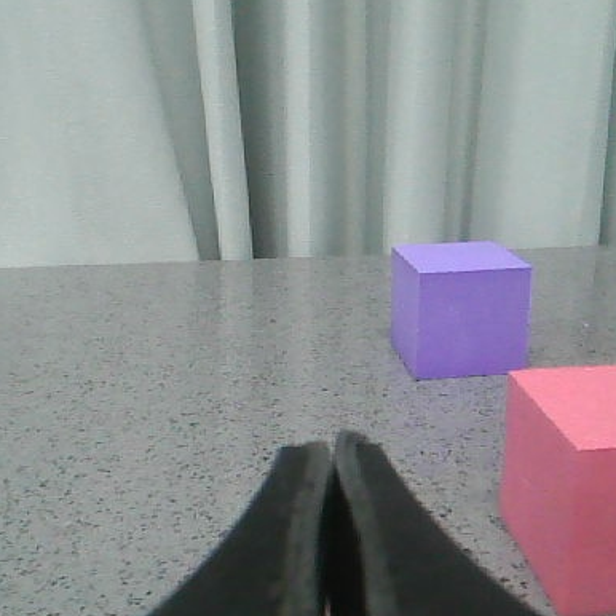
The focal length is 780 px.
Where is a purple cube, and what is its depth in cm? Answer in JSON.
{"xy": [460, 294], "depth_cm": 40.2}
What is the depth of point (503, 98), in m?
0.664
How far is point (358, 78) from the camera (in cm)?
65.1
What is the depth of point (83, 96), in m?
0.605
